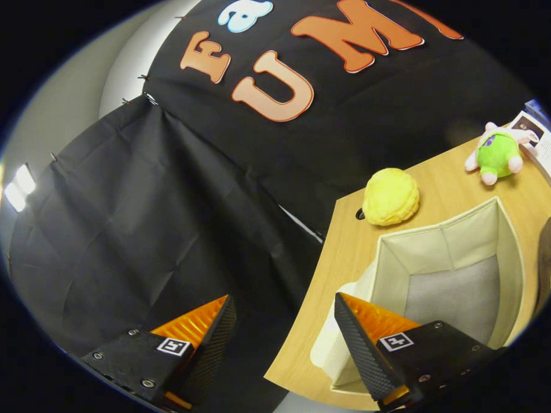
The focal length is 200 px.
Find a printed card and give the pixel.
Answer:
[547, 148]

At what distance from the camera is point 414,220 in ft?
1.340

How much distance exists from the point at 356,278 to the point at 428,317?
232 mm

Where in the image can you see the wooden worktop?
(454, 189)

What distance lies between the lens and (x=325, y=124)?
0.659 meters

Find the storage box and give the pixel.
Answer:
(507, 255)

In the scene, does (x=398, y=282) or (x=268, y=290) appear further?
(x=268, y=290)

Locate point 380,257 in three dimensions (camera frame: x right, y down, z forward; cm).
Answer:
(14.5, 8.0, 23.9)

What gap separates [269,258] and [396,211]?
2.272 feet

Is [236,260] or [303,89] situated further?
[236,260]

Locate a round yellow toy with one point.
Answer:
[389,196]

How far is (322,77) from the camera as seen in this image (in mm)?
516

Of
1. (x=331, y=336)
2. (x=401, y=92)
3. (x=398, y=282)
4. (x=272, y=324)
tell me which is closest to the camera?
(x=398, y=282)

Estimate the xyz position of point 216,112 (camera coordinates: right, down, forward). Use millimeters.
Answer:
(-278, -505, 802)

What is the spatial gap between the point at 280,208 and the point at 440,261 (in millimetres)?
855

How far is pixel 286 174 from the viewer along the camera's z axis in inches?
36.68

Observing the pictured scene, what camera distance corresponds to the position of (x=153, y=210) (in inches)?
28.01

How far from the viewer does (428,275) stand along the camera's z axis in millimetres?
274

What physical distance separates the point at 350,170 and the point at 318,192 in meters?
0.220

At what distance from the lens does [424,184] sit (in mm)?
454

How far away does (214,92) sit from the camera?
2.357 ft
